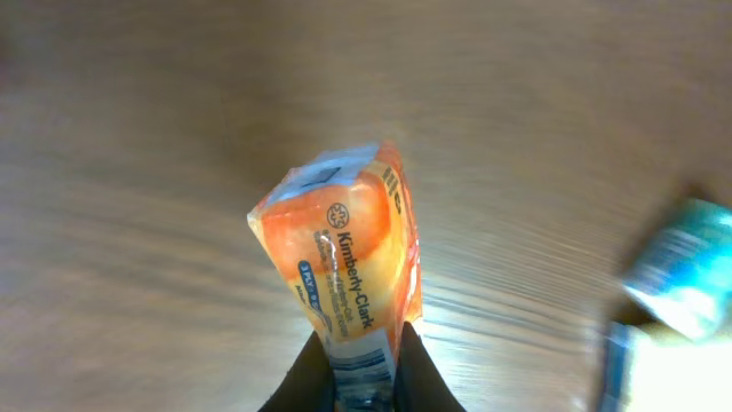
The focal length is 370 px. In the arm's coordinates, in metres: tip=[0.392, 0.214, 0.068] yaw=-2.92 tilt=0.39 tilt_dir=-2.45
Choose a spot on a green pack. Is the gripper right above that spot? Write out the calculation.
Green pack: at (685, 269)
Going straight down, the gripper lands at: (304, 243)
Error right in the picture ≈ 0.234 m
Error up in the picture ≈ -0.039 m
Picture right, in the arm's axes = (cos(yaw), sin(yaw)) = (cos(-2.92), sin(-2.92)) = (-0.976, -0.220)
Picture up, in the arm's axes = (-sin(yaw), cos(yaw)) = (0.220, -0.976)
Move = error right * picture right + error up * picture up = 0.234 * (-0.976, -0.220) + (-0.039) * (0.220, -0.976) = (-0.237, -0.013) m
New position = tip + move = (0.392, 0.214) + (-0.237, -0.013) = (0.155, 0.201) m
Distance to move = sqrt((-0.237)^2 + (-0.013)^2) = 0.237 m
Lined up (within 0.02 m)? 0.237 >= 0.02, so no
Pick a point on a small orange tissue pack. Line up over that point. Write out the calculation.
Small orange tissue pack: at (344, 245)
Going straight down, the gripper lands at: (304, 243)
Error right in the picture ≈ -0.012 m (as if seen from straight overhead; perspective puts the point's pixel right of the landing spot)
Error up in the picture ≈ 0.038 m
Picture right, in the arm's axes = (cos(yaw), sin(yaw)) = (cos(-2.92), sin(-2.92)) = (-0.976, -0.220)
Picture up, in the arm's axes = (-sin(yaw), cos(yaw)) = (0.220, -0.976)
Move = error right * picture right + error up * picture up = -0.012 * (-0.976, -0.220) + 0.038 * (0.220, -0.976) = (0.020, -0.034) m
New position = tip + move = (0.392, 0.214) + (0.020, -0.034) = (0.412, 0.180) m
Distance to move = sqrt(0.020^2 + (-0.034)^2) = 0.039 m
Already lined up (within 0.02 m)? 0.039 >= 0.02, so no
